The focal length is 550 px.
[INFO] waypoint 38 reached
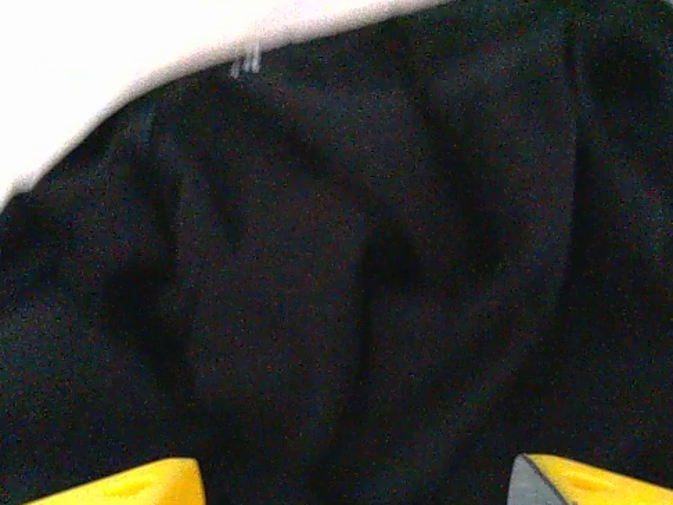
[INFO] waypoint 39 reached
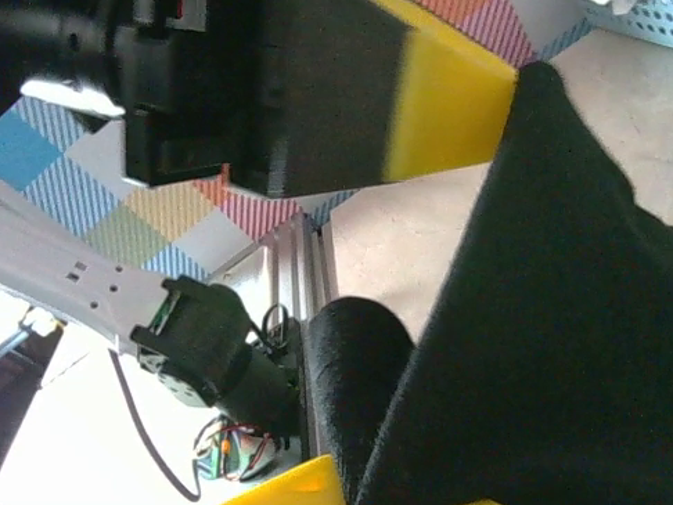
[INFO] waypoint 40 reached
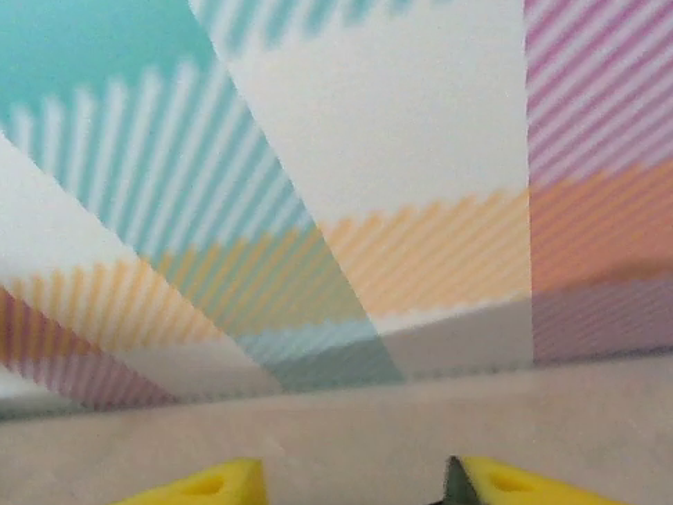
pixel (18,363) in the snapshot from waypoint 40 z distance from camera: 364 mm.
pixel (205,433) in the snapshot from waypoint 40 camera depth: 378 mm.
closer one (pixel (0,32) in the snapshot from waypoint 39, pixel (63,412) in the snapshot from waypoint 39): Pixel (0,32) in the snapshot from waypoint 39.
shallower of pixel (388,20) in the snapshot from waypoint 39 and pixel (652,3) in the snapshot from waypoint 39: Pixel (388,20) in the snapshot from waypoint 39.
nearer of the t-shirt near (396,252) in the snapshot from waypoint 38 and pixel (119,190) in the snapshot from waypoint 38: The t-shirt near (396,252) in the snapshot from waypoint 38.
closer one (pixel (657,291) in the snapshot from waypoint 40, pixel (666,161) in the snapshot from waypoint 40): Pixel (666,161) in the snapshot from waypoint 40.
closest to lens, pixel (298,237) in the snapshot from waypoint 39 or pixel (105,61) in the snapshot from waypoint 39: Pixel (105,61) in the snapshot from waypoint 39.
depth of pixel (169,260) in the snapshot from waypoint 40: 257 mm.
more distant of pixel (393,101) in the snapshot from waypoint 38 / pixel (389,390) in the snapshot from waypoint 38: Pixel (393,101) in the snapshot from waypoint 38.
